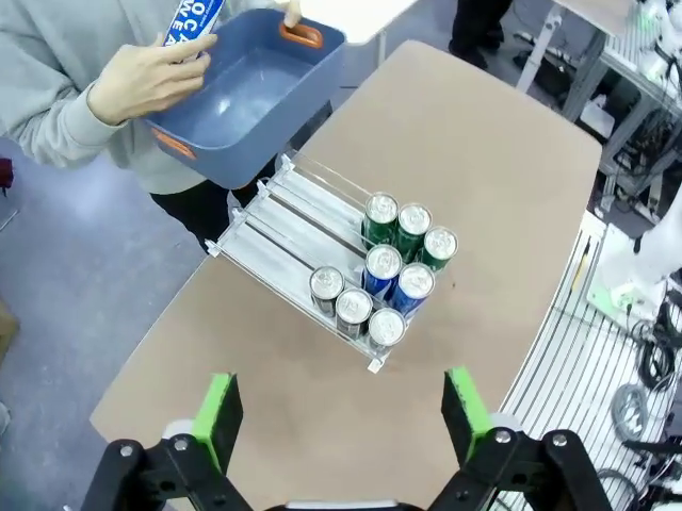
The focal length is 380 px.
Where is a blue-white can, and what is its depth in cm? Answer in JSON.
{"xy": [382, 261], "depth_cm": 54.4}
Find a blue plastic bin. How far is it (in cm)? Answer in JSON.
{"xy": [273, 75], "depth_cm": 57.6}
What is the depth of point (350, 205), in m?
0.729
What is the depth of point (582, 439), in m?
0.688
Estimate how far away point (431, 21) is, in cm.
230.3
